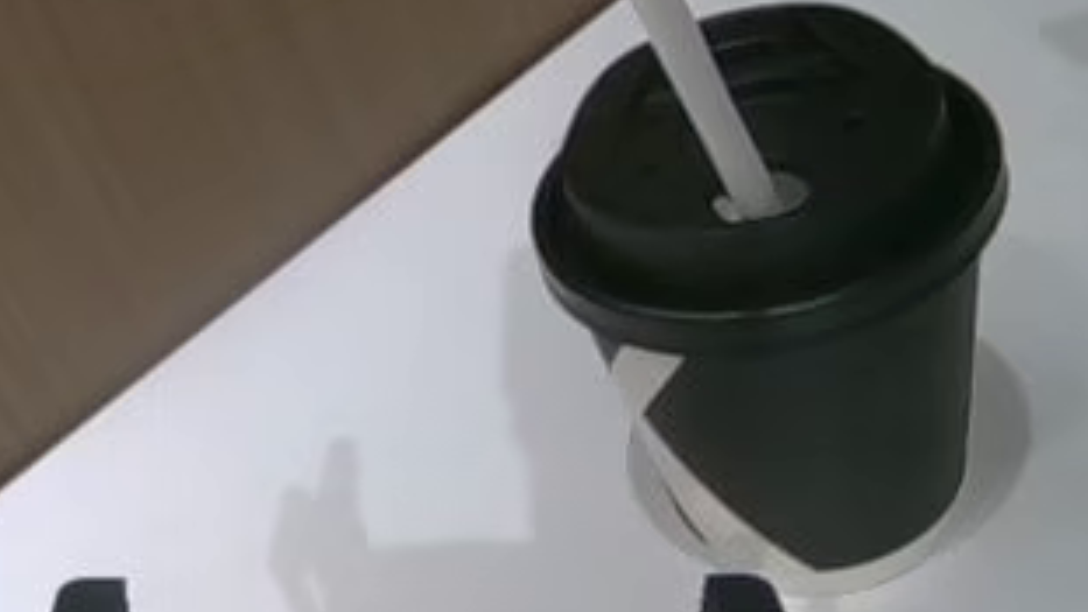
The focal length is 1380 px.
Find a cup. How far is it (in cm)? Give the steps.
Location: (792, 351)
Endpoints: (540, 256), (975, 323)
Size in the image = √((975 - 540)² + (323 - 256)²) = 440 px
Actual size ≈ 8.3 cm
Distance = focal length · actual size / size in the image = 1380 · 8.3 / 440 = 26.0 cm
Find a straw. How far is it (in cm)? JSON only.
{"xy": [743, 176], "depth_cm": 23.5}
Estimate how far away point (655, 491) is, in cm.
34.6
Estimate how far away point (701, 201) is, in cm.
24.8
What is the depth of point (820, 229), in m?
0.235
